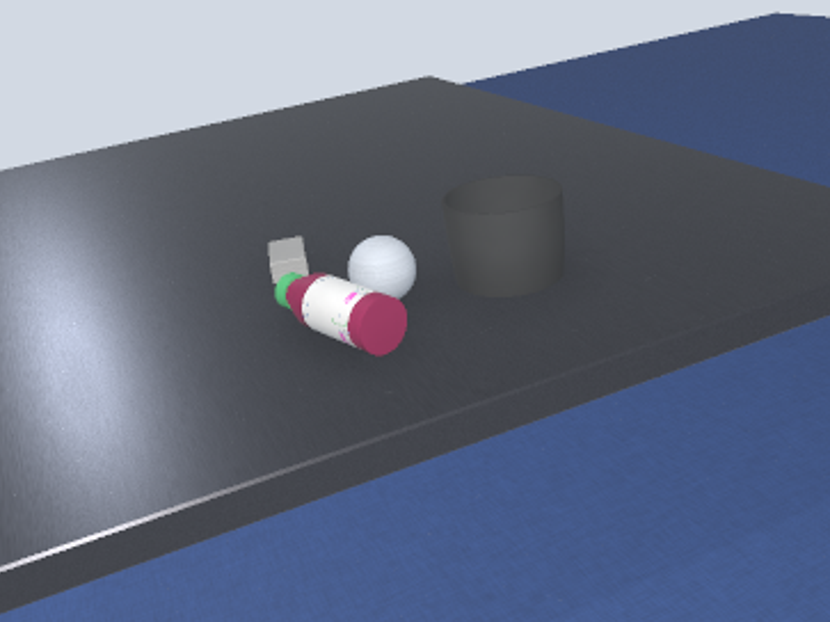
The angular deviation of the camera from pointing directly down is 65 degrees.
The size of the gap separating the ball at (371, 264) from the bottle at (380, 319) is 1cm.
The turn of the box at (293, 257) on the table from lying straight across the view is 81 degrees.
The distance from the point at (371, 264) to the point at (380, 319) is 8cm.
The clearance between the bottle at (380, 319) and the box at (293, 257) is 7cm.
